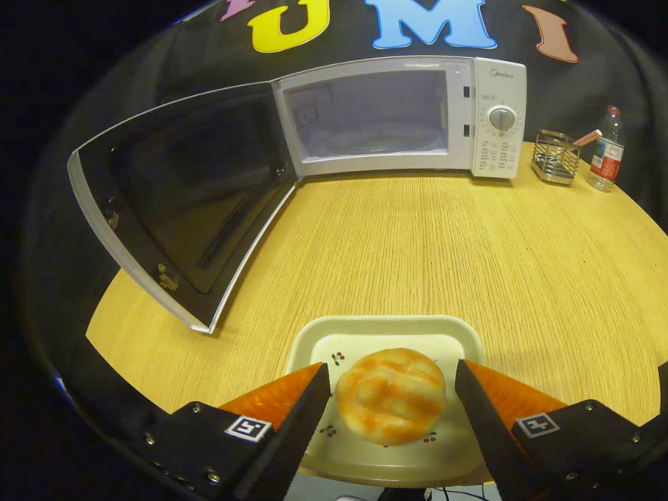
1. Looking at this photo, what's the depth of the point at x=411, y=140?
367 mm.
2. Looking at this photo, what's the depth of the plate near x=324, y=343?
212 mm.
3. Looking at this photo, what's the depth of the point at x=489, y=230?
265 mm.
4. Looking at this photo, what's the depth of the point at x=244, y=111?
293 mm.
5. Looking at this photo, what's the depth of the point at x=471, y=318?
188 mm.
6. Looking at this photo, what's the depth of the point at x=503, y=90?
218 mm.
